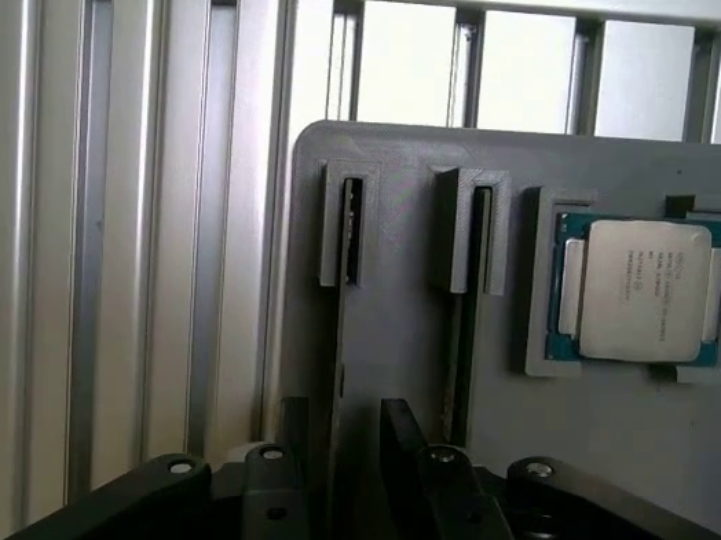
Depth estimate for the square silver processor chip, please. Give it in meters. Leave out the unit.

0.159

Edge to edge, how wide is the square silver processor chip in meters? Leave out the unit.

0.038

